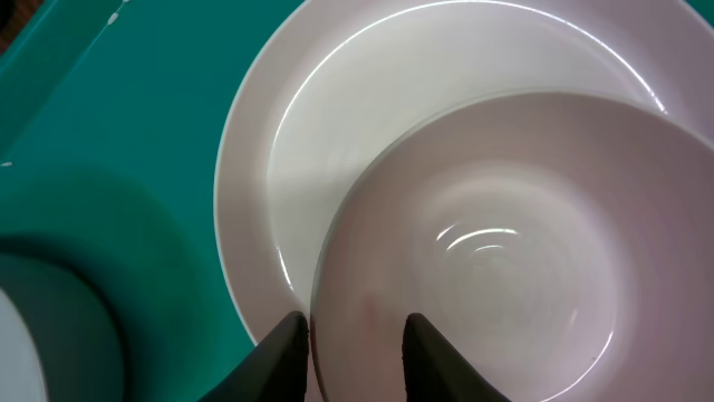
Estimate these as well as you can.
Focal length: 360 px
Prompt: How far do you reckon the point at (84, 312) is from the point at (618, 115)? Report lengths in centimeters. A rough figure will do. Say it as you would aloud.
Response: twenty centimetres

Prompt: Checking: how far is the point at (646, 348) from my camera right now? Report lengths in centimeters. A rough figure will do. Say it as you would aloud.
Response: twelve centimetres

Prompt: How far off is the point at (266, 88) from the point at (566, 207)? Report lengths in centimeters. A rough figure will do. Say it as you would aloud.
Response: twelve centimetres

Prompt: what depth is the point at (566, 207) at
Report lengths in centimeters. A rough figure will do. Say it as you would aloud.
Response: thirteen centimetres

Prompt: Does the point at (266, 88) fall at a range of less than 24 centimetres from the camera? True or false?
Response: true

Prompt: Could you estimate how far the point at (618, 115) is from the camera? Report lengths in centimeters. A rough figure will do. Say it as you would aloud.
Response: eleven centimetres

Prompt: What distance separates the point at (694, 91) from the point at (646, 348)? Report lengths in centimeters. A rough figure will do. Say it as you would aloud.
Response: nine centimetres

